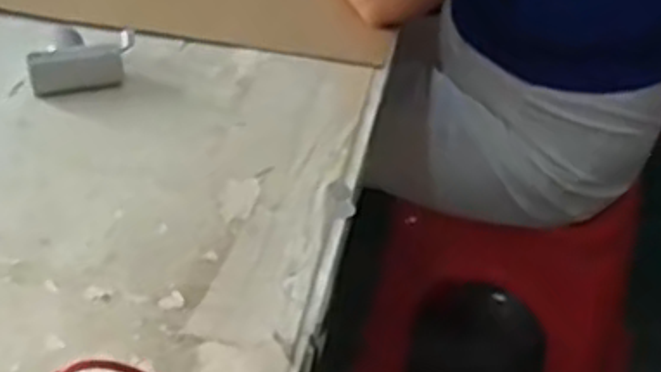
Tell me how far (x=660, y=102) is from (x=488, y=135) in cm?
19.4

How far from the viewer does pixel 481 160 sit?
1053 mm

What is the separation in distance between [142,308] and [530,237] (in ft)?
2.262

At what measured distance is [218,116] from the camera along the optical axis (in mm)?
768

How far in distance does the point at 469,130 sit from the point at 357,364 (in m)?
0.437

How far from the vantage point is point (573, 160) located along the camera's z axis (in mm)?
1049

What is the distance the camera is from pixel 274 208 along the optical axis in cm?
67.9

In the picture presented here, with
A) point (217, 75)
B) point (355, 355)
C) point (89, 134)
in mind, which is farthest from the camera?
point (355, 355)

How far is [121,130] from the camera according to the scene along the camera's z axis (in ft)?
2.461

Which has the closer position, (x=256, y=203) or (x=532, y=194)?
(x=256, y=203)

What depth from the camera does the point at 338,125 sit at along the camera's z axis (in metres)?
0.762

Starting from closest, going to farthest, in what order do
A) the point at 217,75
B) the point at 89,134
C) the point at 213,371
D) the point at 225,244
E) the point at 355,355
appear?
1. the point at 213,371
2. the point at 225,244
3. the point at 89,134
4. the point at 217,75
5. the point at 355,355

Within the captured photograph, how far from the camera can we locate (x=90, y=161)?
0.715m

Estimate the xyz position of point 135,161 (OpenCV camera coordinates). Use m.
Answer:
(-0.144, -0.018, 0.716)

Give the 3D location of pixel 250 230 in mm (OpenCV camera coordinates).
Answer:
(-55, 30, 656)

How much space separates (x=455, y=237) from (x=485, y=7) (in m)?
0.340

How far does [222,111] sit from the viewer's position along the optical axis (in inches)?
30.46

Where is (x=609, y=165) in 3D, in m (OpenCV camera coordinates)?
(0.304, -0.023, 1.060)

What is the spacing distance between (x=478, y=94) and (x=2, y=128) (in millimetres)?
525

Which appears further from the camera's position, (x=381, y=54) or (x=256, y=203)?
(x=381, y=54)

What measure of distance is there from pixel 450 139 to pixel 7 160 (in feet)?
1.644

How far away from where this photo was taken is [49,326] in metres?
0.575
